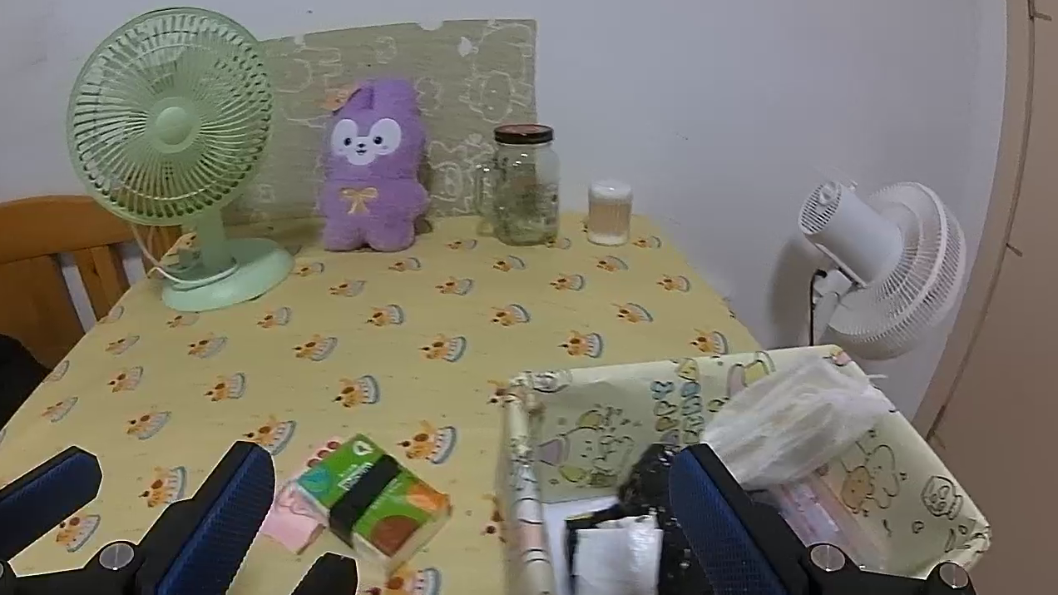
the purple plush est. width = 12.3 cm
which nearer the black crinkled bag located at [683, 575] or the white fan = The black crinkled bag
far object the purple plush vs the white plastic bag located at [799, 417] = The purple plush
Distance (the purple plush located at [375, 171], the white plastic bag located at [799, 417]) = 53.3 cm
